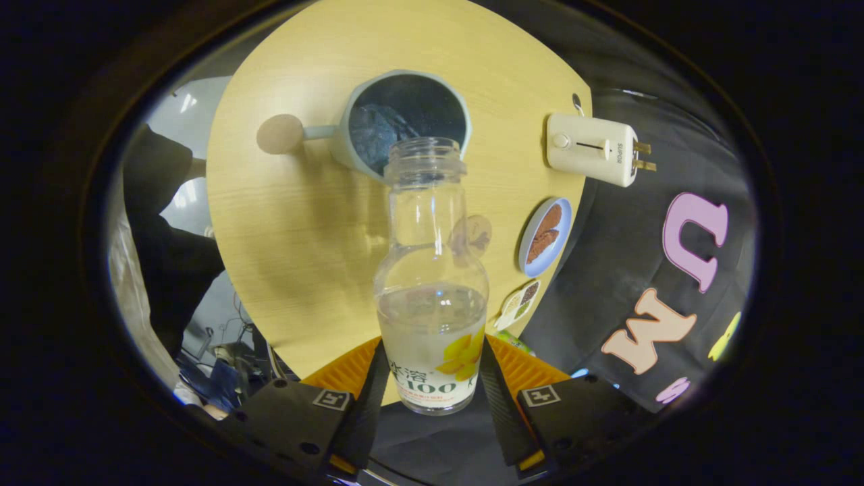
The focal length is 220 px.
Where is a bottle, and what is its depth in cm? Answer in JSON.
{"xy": [430, 277], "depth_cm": 9.6}
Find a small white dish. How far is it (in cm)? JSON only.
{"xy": [532, 268], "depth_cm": 46.9}
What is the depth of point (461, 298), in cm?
9.8
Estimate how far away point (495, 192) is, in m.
0.323
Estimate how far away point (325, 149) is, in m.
0.169
